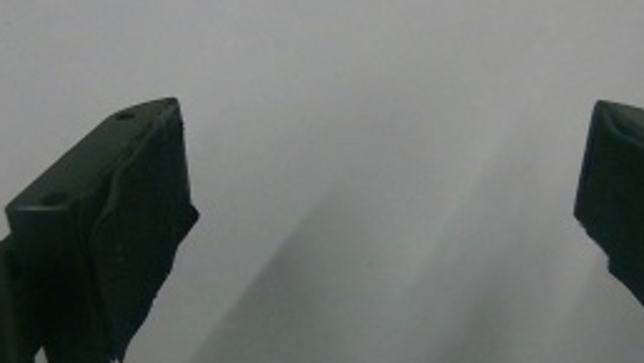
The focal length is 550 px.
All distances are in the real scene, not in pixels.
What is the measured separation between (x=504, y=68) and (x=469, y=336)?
0.077m

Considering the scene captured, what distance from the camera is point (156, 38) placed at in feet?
0.531

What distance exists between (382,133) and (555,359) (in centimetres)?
6.7

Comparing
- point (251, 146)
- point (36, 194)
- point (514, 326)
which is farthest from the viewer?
point (251, 146)

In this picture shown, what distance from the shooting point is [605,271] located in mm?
124

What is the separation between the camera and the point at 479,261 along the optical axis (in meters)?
0.127

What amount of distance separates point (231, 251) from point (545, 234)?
0.075m

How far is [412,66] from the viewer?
0.505 ft

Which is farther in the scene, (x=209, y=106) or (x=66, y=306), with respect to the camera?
(x=209, y=106)

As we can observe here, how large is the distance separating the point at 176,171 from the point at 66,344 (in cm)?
3.5

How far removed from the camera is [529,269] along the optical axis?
0.125 m

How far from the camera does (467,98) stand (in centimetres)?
14.8

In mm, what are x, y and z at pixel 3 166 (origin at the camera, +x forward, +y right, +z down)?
(143, -82, -4)

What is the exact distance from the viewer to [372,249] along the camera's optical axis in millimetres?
129

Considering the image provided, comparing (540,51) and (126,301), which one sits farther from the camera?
(540,51)

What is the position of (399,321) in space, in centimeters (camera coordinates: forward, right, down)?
(12.1, 1.7, 3.1)

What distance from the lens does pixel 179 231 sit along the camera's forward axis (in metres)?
0.103

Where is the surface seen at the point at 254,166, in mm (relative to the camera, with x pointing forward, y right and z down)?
(141, -17, -4)

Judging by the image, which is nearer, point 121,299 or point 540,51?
point 121,299

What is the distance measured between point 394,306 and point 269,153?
0.050 m

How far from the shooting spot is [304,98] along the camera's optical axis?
15.0 centimetres

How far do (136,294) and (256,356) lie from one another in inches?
1.65

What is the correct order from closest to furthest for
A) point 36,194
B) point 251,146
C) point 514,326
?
point 36,194 → point 514,326 → point 251,146
